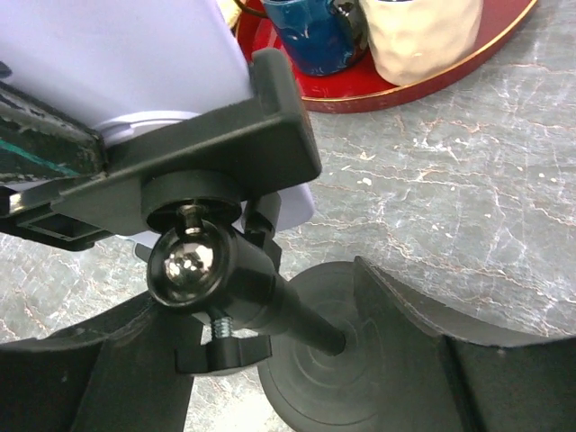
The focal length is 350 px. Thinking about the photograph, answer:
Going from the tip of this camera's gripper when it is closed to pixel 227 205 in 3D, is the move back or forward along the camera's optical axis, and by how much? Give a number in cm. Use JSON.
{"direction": "back", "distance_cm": 5.6}

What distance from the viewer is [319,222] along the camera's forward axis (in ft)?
0.915

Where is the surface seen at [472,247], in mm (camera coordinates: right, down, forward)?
(122, 20, 230)

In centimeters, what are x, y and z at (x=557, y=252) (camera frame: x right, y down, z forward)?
(16.4, 2.2, 21.1)

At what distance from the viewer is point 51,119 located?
7.1 centimetres

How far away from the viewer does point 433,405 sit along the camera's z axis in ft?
0.234

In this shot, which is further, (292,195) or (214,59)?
(292,195)

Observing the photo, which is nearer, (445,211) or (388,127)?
(445,211)

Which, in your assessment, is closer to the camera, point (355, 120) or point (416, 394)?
point (416, 394)

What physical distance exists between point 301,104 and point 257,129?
0.013m

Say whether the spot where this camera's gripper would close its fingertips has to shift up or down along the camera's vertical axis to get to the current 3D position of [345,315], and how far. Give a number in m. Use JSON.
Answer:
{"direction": "down", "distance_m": 0.043}

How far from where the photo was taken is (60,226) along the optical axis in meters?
0.110

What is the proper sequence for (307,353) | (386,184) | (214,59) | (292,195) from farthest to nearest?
1. (386,184)
2. (307,353)
3. (292,195)
4. (214,59)

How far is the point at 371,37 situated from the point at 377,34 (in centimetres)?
1.0

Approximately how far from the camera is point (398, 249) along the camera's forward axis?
0.809 feet

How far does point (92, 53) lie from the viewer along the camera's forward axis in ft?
0.218

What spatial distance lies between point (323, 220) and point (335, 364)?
0.351 ft

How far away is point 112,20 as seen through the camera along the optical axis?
62 mm

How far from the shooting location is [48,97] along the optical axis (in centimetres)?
7.2

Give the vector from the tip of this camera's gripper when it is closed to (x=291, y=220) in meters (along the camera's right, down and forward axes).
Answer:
(0.004, -0.019, 0.004)

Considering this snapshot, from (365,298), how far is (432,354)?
0.184 ft

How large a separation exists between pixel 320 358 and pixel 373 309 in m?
0.123

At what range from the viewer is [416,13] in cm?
23.2

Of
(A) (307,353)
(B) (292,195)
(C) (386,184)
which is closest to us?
(B) (292,195)

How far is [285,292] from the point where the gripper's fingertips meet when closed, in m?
0.033

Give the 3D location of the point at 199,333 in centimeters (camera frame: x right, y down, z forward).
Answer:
(-3.3, 4.3, 13.1)

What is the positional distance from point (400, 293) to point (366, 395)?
136 millimetres
